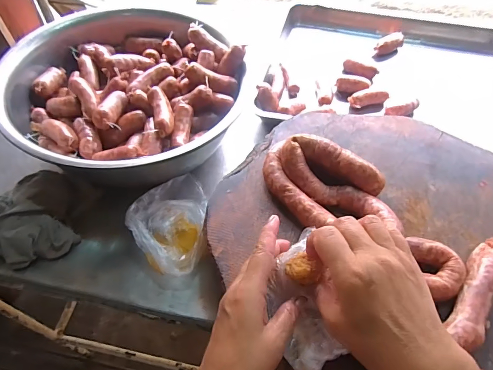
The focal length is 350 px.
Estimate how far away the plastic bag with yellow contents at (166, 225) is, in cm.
48.5
